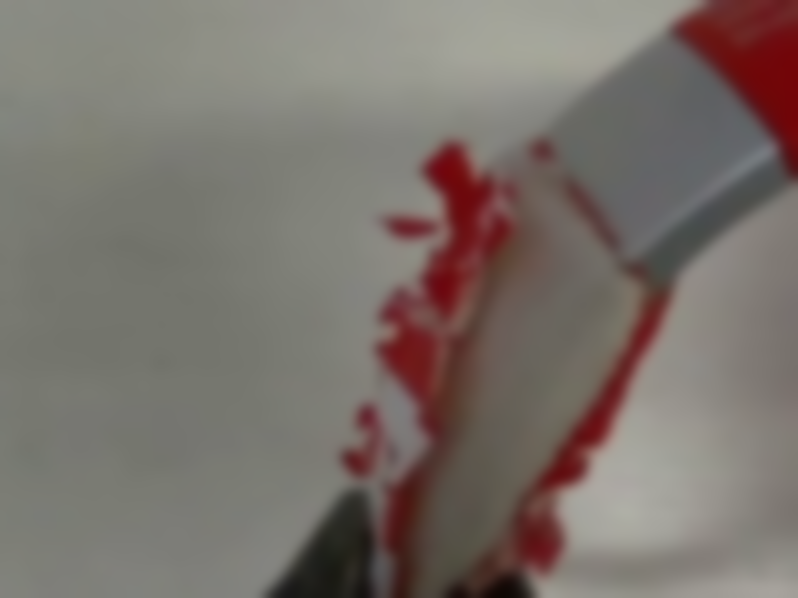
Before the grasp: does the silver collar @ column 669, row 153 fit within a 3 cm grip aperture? Yep.
